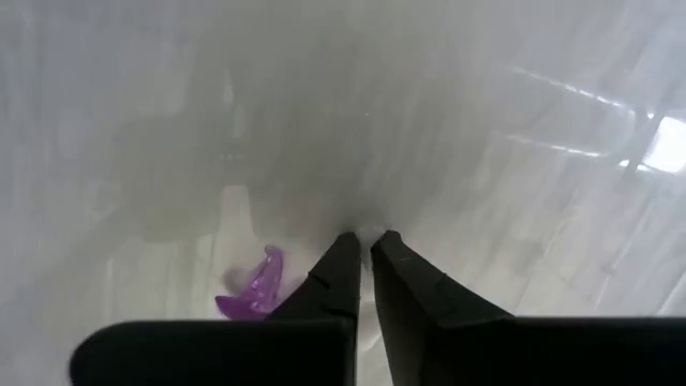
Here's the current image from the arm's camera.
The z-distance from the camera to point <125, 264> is 9.7cm.
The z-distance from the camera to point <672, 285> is 12.7cm.
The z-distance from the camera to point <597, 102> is 9.9cm.
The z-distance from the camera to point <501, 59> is 9.1cm.
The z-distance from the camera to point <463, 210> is 10.5cm.
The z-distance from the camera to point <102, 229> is 9.3cm.
